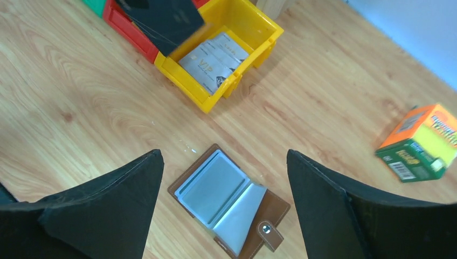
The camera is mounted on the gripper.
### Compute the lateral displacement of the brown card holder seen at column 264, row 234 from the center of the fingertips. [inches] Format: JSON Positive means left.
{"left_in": -2}

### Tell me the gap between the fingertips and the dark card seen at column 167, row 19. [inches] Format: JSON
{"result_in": 6}

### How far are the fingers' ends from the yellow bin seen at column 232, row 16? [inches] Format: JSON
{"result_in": 14}

